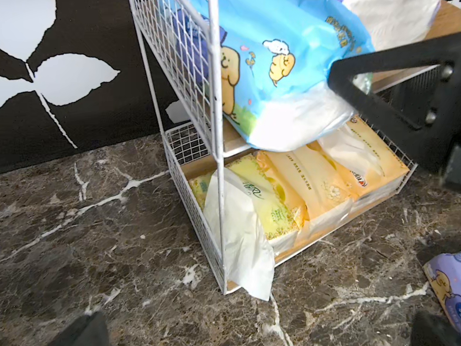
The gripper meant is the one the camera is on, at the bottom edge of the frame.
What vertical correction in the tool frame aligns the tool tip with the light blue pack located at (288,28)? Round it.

7 cm up

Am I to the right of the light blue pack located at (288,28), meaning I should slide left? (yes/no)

no

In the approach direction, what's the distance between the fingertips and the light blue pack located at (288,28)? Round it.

13 cm

